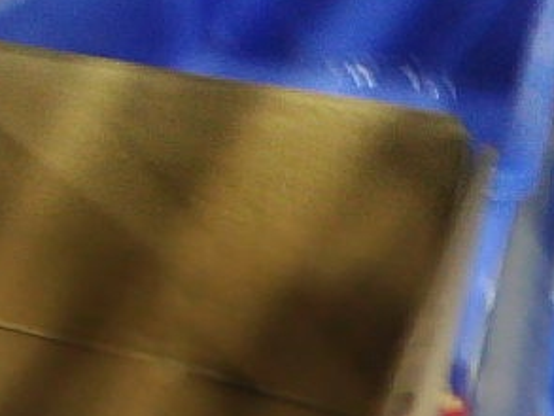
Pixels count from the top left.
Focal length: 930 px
<question>What distance separates the spot at (155, 44) from the camera?</question>
<answer>898 millimeters</answer>
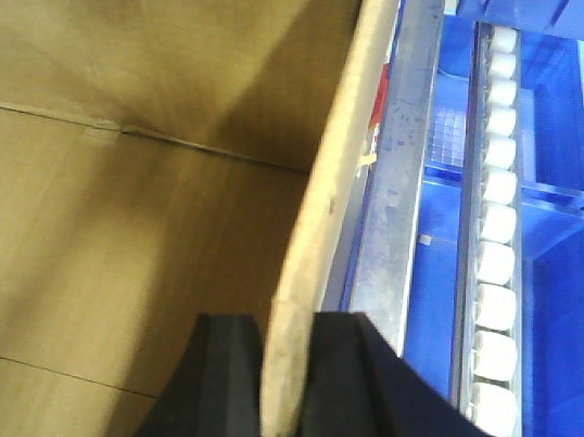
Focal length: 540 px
<question>What distance separates the spot at (134, 197) from the camera?</question>
<answer>315 millimeters</answer>
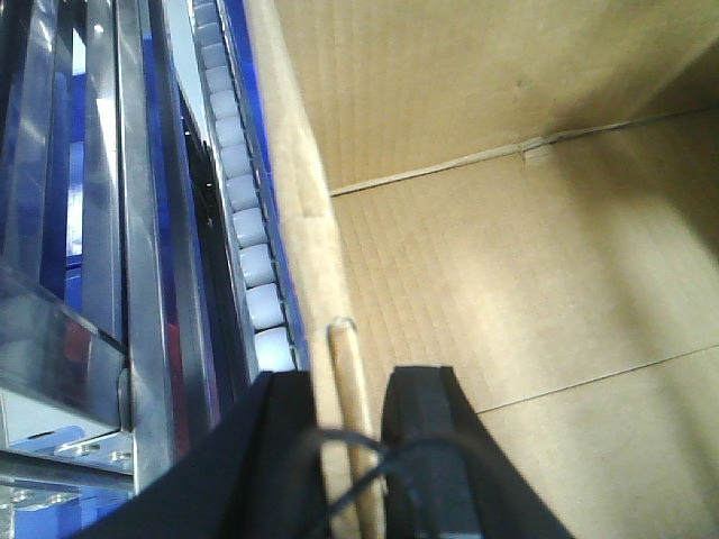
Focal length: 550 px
<question>What distance separates the open carton at (506, 225) from the camera?</question>
<answer>336 millimeters</answer>
